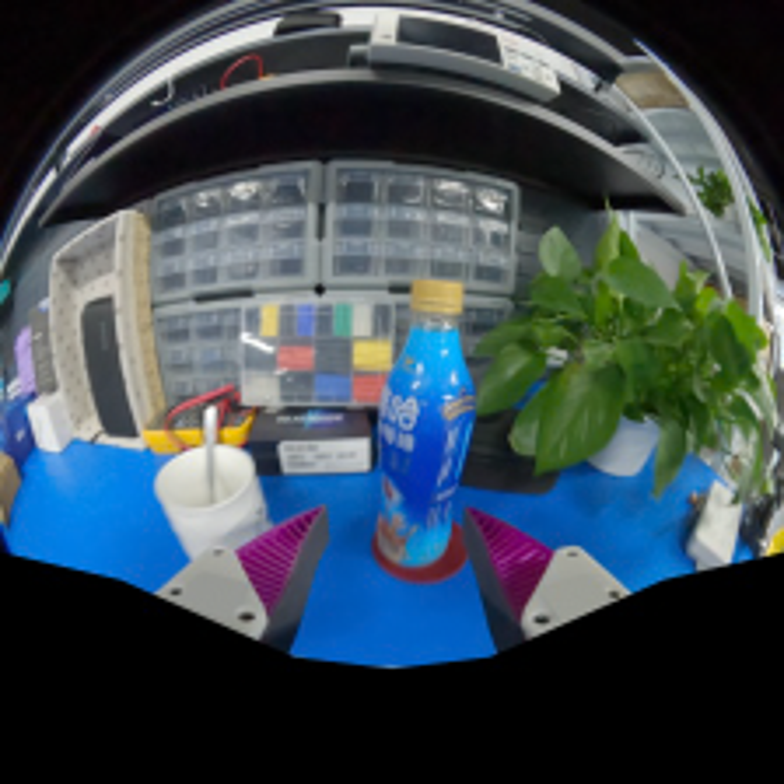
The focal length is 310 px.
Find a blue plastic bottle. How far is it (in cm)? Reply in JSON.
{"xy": [428, 407], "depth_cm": 16.7}
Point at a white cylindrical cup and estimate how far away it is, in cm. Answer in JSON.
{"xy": [239, 516], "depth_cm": 17.2}
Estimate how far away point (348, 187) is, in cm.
33.0
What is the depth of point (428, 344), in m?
0.171
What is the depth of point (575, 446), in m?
0.206
